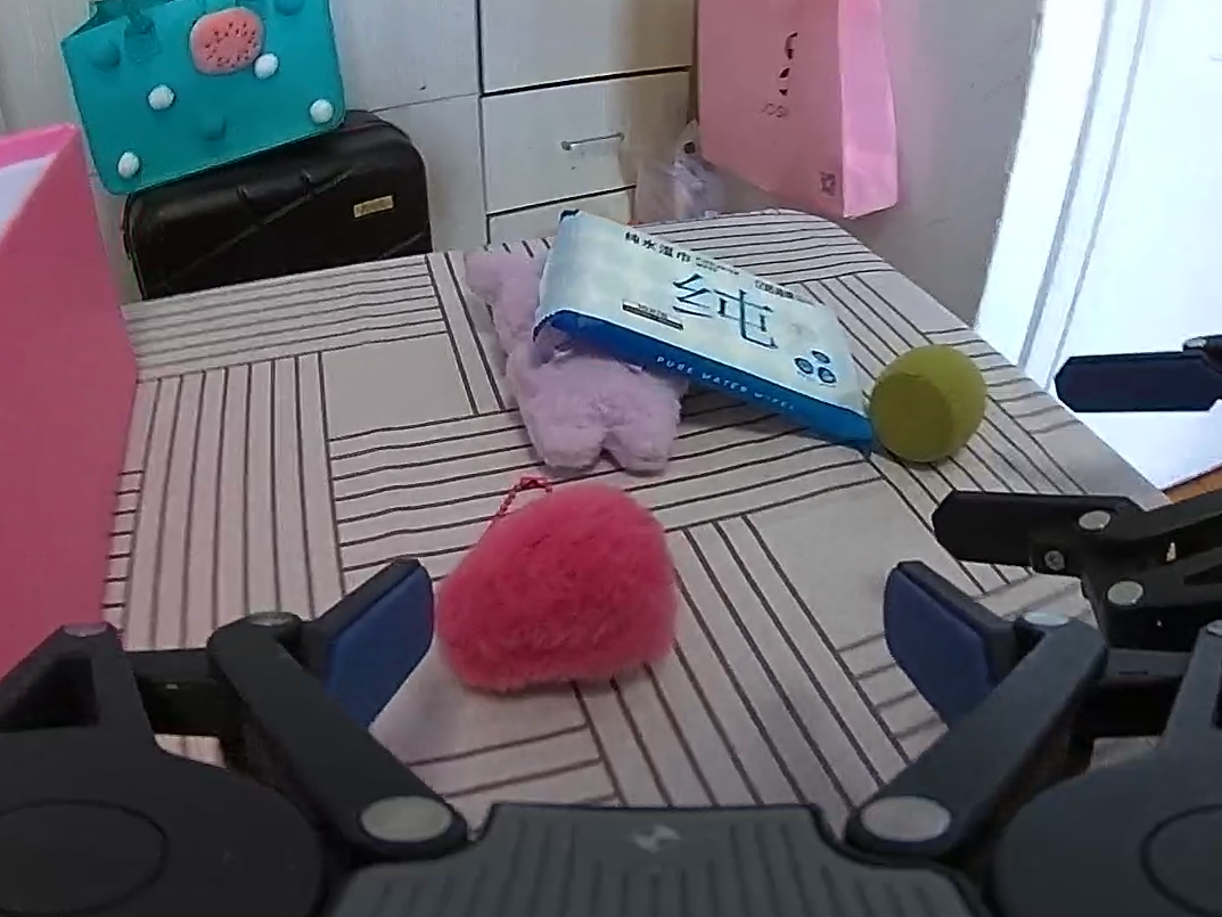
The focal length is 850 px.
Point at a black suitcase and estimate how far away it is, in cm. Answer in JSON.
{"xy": [283, 221], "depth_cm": 85.2}
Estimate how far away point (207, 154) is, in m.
0.816
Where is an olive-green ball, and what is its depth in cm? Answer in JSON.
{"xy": [926, 403], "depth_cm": 27.8}
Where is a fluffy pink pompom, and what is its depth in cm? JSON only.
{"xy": [556, 603], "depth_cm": 19.8}
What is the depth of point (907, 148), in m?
0.887
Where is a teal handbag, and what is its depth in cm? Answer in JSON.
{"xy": [203, 73], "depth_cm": 76.4}
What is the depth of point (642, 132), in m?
1.297
